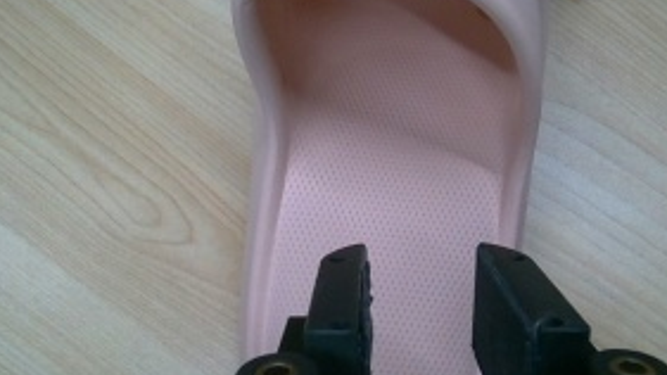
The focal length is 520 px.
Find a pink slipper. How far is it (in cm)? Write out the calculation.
Pixel: (392, 51)
Endpoints: (250, 231), (518, 231)
Apparent size = 518 − 250 = 268 px
Actual size ≈ 8.4 cm
Depth = focal length × actual size / apparent size = 520 × 8.4 / 268 = 16.3 cm
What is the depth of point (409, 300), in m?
0.161
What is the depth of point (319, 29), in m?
0.170
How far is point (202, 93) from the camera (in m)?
0.197
